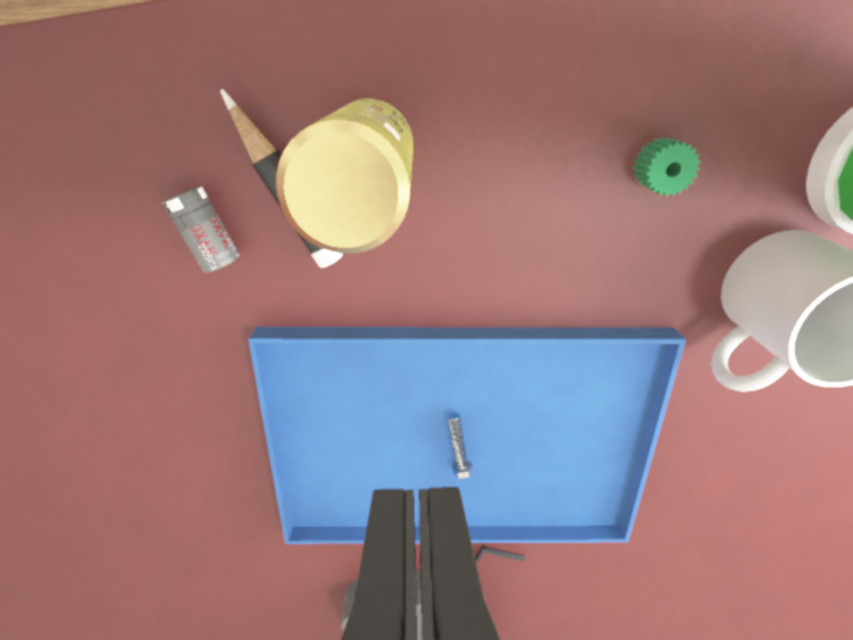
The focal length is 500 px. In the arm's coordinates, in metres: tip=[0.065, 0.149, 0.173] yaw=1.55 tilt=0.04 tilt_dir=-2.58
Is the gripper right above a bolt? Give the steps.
Bolt: pixel (459, 447)
Going straight down, the gripper lands at: (418, 215)
Gap right in the picture ~ 0.030 m
Gap up in the picture ~ -0.190 m
Picture right, in the arm's axes = (cos(yaw), sin(yaw)) = (cos(1.55), sin(1.55)) = (0.021, 1.000)
Picture up, in the arm's axes = (-sin(yaw), cos(yaw)) = (-1.000, 0.021)
Move = gap right * picture right + gap up * picture up = 0.030 * (0.021, 1.000) + (-0.190) * (-1.000, 0.021) = (0.191, 0.026) m
New position = tip + move = (0.065, 0.149) + (0.191, 0.026) = (0.256, 0.175) m
Length of the move = sqrt(0.191**2 + 0.026**2) = 0.193 m
Lined up (within 0.02 m)? 0.193 >= 0.02, so no
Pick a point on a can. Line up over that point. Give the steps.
Can: pixel (348, 178)
Going straight down, the gripper lands at: (418, 215)
Gap right in the picture ~ -0.026 m
Gap up in the picture ~ 0.052 m
Picture right, in the arm's axes = (cos(yaw), sin(yaw)) = (cos(1.55), sin(1.55)) = (0.021, 1.000)
Picture up, in the arm's axes = (-sin(yaw), cos(yaw)) = (-1.000, 0.021)
Move = gap right * picture right + gap up * picture up = -0.026 * (0.021, 1.000) + 0.052 * (-1.000, 0.021) = (-0.053, -0.025) m
New position = tip + move = (0.065, 0.149) + (-0.053, -0.025) = (0.012, 0.124) m
Length of the move = sqrt((-0.053)**2 + (-0.025)**2) = 0.059 m
Lined up to begin with (within 0.02 m)? 0.059 >= 0.02, so no
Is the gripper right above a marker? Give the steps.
Marker: pixel (268, 168)
Going straight down, the gripper lands at: (418, 215)
Gap right in the picture ~ -0.091 m
Gap up in the picture ~ 0.036 m
Picture right, in the arm's axes = (cos(yaw), sin(yaw)) = (cos(1.55), sin(1.55)) = (0.021, 1.000)
Picture up, in the arm's axes = (-sin(yaw), cos(yaw)) = (-1.000, 0.021)
Move = gap right * picture right + gap up * picture up = -0.091 * (0.021, 1.000) + 0.036 * (-1.000, 0.021) = (-0.038, -0.090) m
New position = tip + move = (0.065, 0.149) + (-0.038, -0.090) = (0.027, 0.059) m
Length of the move = sqrt((-0.038)**2 + (-0.090)**2) = 0.098 m
Lined up (within 0.02 m)? 0.098 >= 0.02, so no
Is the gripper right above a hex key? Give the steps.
Hex key: pixel (499, 554)
Going straight down, the gripper lands at: (418, 215)
Gap right in the picture ~ 0.072 m
Gap up in the picture ~ -0.336 m
Picture right, in the arm's axes = (cos(yaw), sin(yaw)) = (cos(1.55), sin(1.55)) = (0.021, 1.000)
Picture up, in the arm's axes = (-sin(yaw), cos(yaw)) = (-1.000, 0.021)
Move = gap right * picture right + gap up * picture up = 0.072 * (0.021, 1.000) + (-0.336) * (-1.000, 0.021) = (0.338, 0.065) m
New position = tip + move = (0.065, 0.149) + (0.338, 0.065) = (0.403, 0.214) m
Length of the move = sqrt(0.338**2 + 0.065**2) = 0.344 m
Lined up (within 0.02 m)? 0.344 >= 0.02, so no
